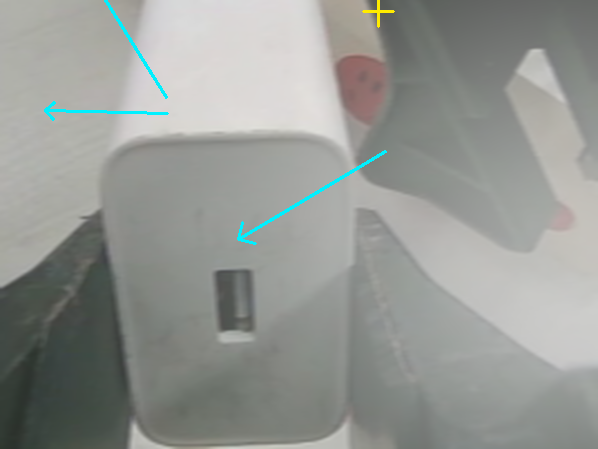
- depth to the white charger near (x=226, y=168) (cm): 10.7
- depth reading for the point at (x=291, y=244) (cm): 11.3
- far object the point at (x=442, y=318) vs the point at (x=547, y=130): point at (x=547, y=130)
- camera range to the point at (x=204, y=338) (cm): 11.9
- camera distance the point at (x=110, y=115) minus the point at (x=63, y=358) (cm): 24.1
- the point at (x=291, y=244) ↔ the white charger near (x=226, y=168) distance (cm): 1.4
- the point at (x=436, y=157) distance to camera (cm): 26.9
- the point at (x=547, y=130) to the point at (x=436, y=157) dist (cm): 6.3
